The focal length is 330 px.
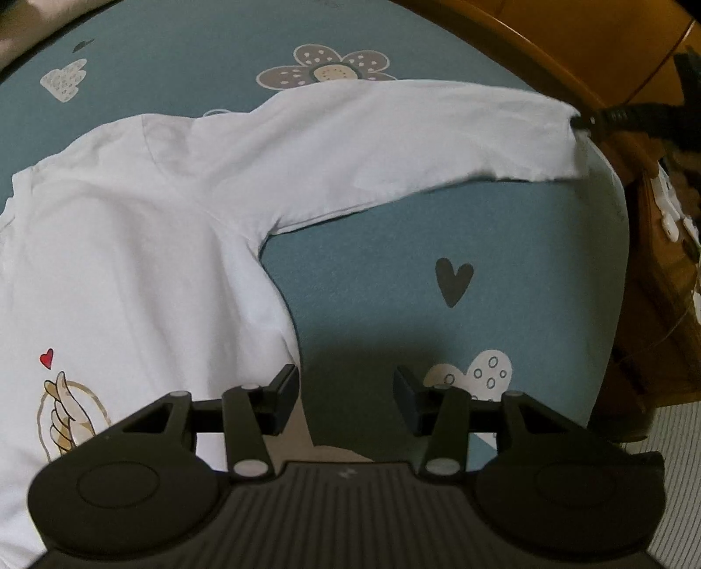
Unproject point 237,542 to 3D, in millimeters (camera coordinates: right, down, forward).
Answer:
(-18, 40, 41)

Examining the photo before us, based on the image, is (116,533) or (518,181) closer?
(116,533)

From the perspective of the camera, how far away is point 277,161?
0.267 m

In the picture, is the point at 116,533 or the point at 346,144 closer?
the point at 116,533

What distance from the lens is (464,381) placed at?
0.247m

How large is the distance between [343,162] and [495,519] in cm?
28.4

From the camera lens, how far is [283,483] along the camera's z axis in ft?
0.190

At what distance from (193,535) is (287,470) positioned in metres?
0.026

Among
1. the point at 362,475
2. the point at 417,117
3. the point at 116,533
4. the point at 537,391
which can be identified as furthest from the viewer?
the point at 417,117

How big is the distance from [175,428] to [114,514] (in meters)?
0.037

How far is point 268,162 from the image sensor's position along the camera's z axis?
26.6cm

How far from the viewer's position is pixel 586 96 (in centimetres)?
42.4

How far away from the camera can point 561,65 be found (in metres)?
0.404

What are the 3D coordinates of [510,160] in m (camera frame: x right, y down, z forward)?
(0.187, -0.153, 0.324)

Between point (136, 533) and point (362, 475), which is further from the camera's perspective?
point (362, 475)

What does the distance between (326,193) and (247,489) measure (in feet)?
0.809

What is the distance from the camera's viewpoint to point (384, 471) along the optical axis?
0.063 metres

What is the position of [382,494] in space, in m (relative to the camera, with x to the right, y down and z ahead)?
(0.007, 0.038, 0.056)

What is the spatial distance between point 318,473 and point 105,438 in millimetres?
54

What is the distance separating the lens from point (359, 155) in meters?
0.283

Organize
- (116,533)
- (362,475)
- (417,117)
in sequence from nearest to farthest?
(116,533), (362,475), (417,117)

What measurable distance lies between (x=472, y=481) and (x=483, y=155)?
340 mm

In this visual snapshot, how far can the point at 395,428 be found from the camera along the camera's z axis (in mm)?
227
